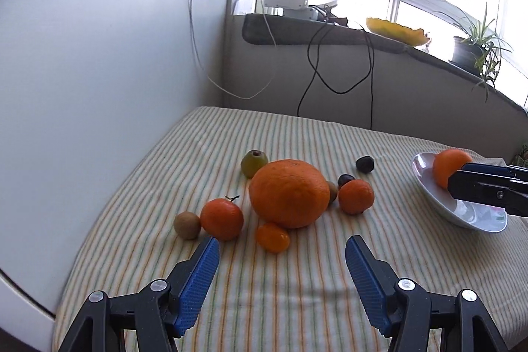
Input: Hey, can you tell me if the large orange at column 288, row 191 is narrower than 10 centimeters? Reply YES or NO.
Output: YES
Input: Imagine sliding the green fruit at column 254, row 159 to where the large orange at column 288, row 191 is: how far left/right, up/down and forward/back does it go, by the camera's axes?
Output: right: 3.6 centimeters / down: 3.3 centimeters / back: 7.7 centimeters
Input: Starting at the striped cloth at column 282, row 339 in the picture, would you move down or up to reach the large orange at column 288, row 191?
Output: up
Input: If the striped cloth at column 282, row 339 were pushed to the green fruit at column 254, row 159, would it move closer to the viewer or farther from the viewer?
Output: farther
